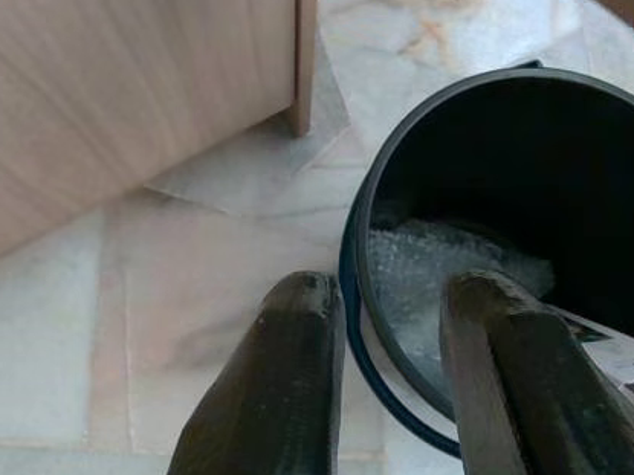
Of the spot at (275, 20) and the spot at (532, 60), the one in front from the camera's view is the spot at (275, 20).
Depth-wise, of the spot at (158, 119) and the spot at (320, 197), the nearer is the spot at (158, 119).
The estimated distance from the spot at (158, 119) to the spot at (532, 60) is 0.516m.
Of the spot at (170, 83) and the spot at (364, 261), the one with the larger depth is the spot at (170, 83).
The distance from the camera to the spot at (573, 356) comes out to 0.066m.
